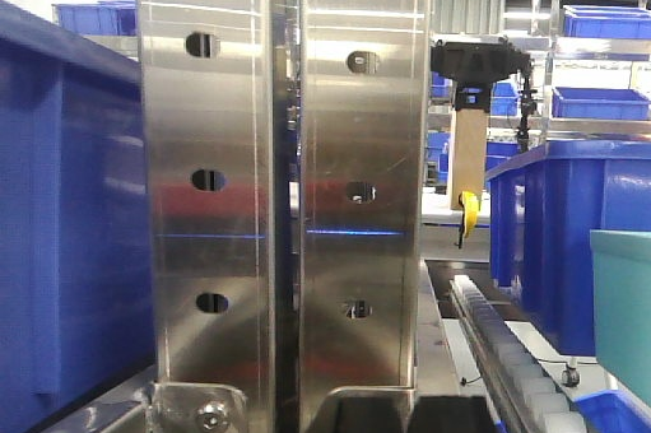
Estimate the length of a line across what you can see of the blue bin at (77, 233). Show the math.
Real span ≈ 15.2 cm
Edges: (77, 36), (77, 397)
Apparent span = 397 - 36 = 361 px
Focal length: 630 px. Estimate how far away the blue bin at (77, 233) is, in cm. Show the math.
Distance = focal length · real span / apparent span = 630 · 15.2 / 361 = 26.5 cm
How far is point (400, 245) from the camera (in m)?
0.26
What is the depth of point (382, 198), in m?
0.25
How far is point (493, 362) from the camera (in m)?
0.54
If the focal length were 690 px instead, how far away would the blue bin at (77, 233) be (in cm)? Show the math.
Distance = focal length · real span / apparent span = 690 · 15.2 / 361 = 29.1 cm
